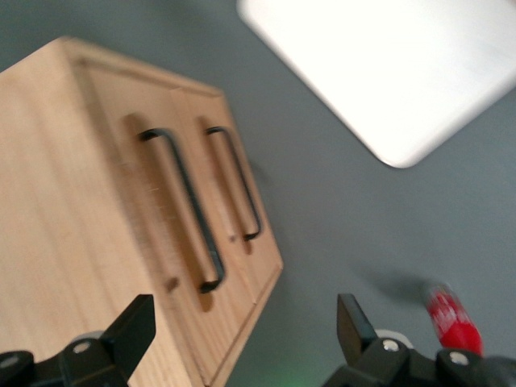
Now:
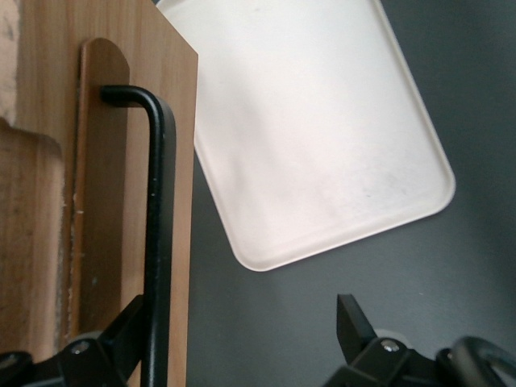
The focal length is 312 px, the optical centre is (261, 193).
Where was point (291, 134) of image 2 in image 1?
[400, 52]
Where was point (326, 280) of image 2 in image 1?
[467, 155]
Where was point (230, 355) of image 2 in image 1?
[404, 241]
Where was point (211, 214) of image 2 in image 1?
[353, 141]
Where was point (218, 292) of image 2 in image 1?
[378, 198]
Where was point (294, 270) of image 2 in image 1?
[437, 157]
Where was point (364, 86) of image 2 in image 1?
out of view
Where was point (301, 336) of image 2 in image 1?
[459, 205]
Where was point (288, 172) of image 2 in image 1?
[407, 83]
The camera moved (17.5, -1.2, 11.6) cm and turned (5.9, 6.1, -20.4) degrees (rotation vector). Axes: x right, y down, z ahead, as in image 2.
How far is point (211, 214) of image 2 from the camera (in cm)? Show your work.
In image 1: (353, 141)
Lens distortion: small
Corrected for the turn = (353, 141) rotated by (-5.9, -6.1, 20.4) degrees = (324, 202)
Shift in x = 324 - 211 = 113 px
Pixels from centre = 324 - 261 = 63 px
Depth = (focal length × move right - pixels from centre × move ahead) / shift = (312 × 17.5 - 63 × 11.6) / 113 = (5460 - 730.8) / 113 = 4729.2 / 113 = 41.9 cm
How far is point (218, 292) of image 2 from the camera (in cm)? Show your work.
In image 1: (378, 198)
Lens distortion: small
Corrected for the turn = (378, 198) rotated by (-5.9, -6.1, 20.4) degrees = (329, 263)
Shift in x = 329 - 218 = 111 px
Pixels from centre = 329 - 261 = 68 px
Depth = (focal length × move right - pixels from centre × move ahead) / shift = (312 × 17.5 - 68 × 11.6) / 111 = (5460 - 788.8) / 111 = 4671.2 / 111 = 42.1 cm
